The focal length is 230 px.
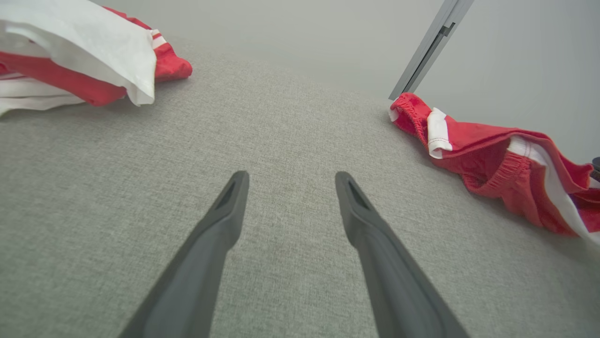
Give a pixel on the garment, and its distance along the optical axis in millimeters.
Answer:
[487,145], 221 millimeters

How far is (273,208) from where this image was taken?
0.171 metres

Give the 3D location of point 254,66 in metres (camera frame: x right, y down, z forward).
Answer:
(-0.069, -0.148, 0.353)

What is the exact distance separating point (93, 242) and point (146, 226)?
1.06 inches

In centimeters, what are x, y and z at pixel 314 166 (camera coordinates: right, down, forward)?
(1.4, 0.4, 21.1)

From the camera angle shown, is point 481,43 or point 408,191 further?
point 481,43

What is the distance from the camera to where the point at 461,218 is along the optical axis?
0.213m

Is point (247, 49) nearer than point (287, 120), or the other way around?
point (287, 120)

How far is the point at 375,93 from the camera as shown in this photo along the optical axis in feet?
2.367

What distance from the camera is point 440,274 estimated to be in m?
0.168

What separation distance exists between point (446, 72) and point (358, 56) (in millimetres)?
263

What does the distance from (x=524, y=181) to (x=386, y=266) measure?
0.231m

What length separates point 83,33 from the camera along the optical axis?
14.5 centimetres

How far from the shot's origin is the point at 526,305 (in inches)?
6.58

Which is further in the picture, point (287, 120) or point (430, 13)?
point (430, 13)

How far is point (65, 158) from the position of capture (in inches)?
6.16

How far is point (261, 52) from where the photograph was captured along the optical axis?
2.246ft

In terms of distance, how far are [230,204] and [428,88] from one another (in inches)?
30.93
